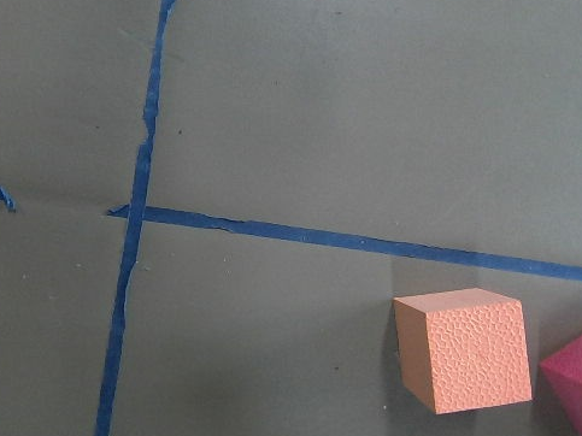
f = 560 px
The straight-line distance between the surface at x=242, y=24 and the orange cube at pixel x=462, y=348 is 251 mm.
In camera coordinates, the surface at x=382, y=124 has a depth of 387 mm.
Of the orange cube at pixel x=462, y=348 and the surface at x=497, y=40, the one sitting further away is the surface at x=497, y=40.
